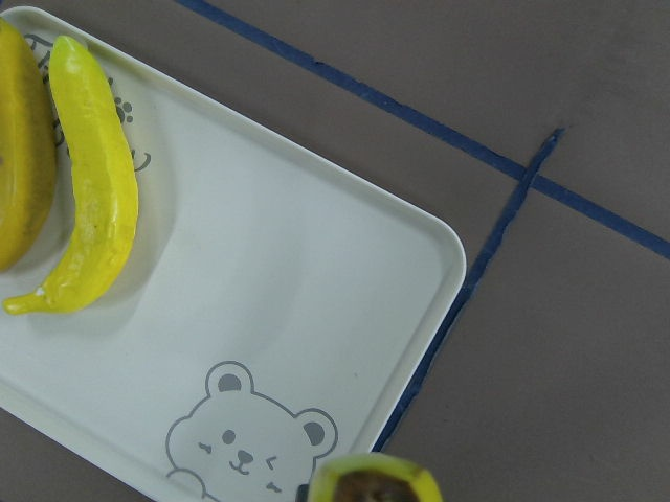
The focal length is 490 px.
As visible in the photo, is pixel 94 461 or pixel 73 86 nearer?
pixel 73 86

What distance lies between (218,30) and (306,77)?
0.072 metres

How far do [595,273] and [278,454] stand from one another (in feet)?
0.823

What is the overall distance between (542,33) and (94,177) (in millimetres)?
313

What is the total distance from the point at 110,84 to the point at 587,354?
1.264ft

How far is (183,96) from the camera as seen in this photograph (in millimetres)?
345

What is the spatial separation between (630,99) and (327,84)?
0.203m

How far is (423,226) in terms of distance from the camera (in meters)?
0.331

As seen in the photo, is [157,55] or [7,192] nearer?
[7,192]

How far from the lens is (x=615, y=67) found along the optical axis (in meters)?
0.322

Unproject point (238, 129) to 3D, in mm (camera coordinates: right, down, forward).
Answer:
(-68, -88, 342)

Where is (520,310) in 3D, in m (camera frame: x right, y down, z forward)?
(0.126, 0.038, 0.331)

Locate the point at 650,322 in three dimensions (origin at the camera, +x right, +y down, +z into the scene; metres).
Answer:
(0.211, 0.046, 0.325)

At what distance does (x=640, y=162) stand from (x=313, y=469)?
305 mm

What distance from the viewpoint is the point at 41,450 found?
36.1 centimetres

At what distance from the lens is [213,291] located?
13.68 inches

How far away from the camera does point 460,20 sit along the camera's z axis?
32.9cm

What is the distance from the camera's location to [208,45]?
345 mm

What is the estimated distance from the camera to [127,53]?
13.84 inches

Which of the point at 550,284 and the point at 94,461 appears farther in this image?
the point at 94,461

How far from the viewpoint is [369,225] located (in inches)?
13.26
